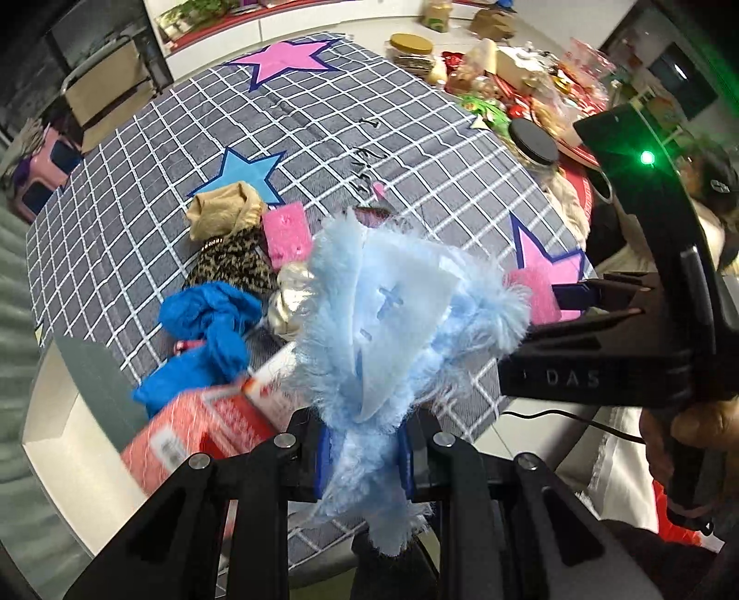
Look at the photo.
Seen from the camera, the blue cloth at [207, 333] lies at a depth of 0.203m.
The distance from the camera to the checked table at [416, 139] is 0.341m.
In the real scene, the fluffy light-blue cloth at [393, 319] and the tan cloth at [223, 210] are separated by 0.245m, point to point.
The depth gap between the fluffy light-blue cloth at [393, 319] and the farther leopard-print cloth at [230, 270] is 0.183m.
